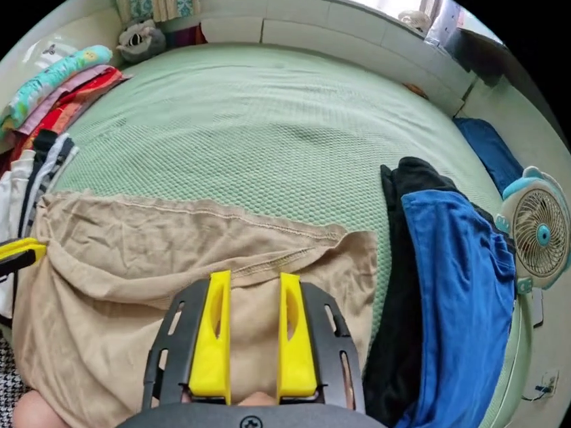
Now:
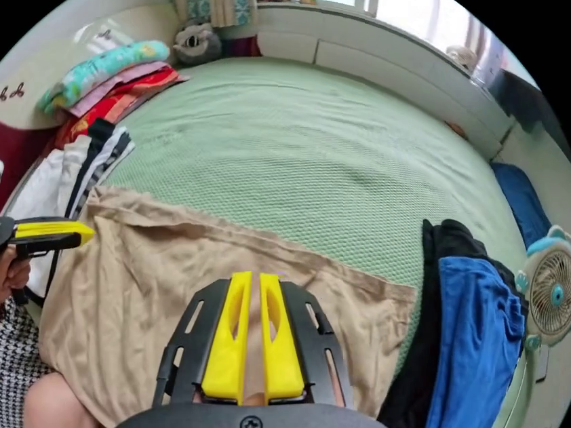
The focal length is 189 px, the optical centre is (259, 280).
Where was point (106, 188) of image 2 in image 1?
[53, 196]
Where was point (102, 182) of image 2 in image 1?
[50, 191]
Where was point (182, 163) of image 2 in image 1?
[121, 154]
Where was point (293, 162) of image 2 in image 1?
[232, 130]
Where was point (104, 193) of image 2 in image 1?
[52, 201]
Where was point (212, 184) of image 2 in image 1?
[149, 167]
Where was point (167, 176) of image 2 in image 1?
[107, 170]
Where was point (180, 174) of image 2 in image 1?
[119, 165]
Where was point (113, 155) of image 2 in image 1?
[58, 162]
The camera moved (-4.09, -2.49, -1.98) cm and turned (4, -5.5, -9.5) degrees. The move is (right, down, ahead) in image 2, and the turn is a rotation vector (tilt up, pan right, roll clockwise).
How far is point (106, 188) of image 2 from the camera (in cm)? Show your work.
Match in image 1: (53, 196)
Lens distortion: too large to triangulate
Estimated depth ≈ 29.0 cm
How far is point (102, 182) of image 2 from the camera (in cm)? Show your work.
Match in image 1: (50, 191)
Lens distortion: too large to triangulate
Estimated depth ≈ 29.8 cm
